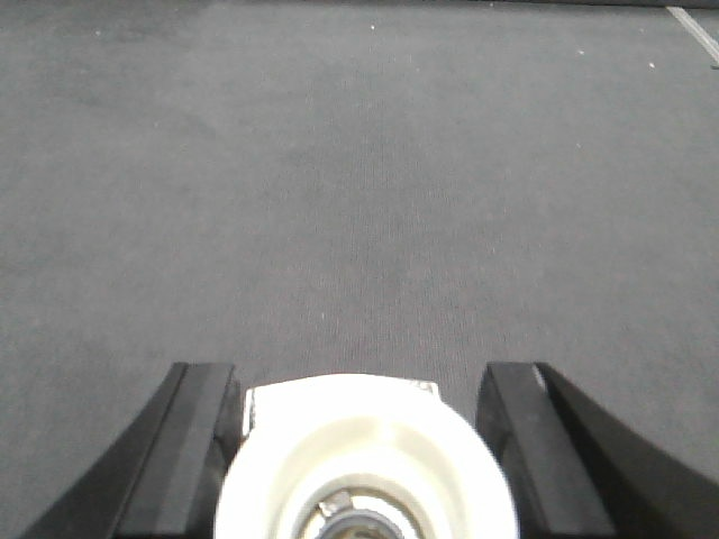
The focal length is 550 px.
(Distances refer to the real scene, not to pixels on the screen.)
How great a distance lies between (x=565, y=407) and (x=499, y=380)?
12 mm

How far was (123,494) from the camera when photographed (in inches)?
2.93

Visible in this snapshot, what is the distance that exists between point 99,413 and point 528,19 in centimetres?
77.6

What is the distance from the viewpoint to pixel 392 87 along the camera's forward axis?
680 millimetres

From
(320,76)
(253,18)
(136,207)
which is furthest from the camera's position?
(253,18)

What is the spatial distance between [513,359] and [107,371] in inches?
10.94

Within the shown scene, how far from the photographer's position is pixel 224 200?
50.9cm

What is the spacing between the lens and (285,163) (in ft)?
1.82

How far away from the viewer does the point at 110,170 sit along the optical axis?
540 millimetres

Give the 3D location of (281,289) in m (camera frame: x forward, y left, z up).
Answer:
(0.436, 0.060, -0.029)

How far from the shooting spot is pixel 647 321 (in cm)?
42.2

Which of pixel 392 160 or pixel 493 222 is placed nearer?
pixel 493 222

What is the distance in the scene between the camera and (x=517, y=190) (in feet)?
1.76

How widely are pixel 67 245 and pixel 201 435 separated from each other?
43.5 centimetres

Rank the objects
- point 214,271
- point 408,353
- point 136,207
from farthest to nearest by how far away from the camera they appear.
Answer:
point 136,207 > point 214,271 > point 408,353

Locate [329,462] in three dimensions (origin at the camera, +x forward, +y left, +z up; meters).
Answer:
(0.097, 0.005, -0.037)

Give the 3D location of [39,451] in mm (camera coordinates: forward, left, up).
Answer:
(331, 188, -118)

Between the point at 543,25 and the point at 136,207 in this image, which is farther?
the point at 543,25

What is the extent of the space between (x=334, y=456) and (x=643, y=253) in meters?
0.46

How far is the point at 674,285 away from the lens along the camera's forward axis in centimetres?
45.1

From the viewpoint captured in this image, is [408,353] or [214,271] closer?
[408,353]

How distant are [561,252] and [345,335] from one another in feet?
0.67

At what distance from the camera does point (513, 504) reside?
8.4cm
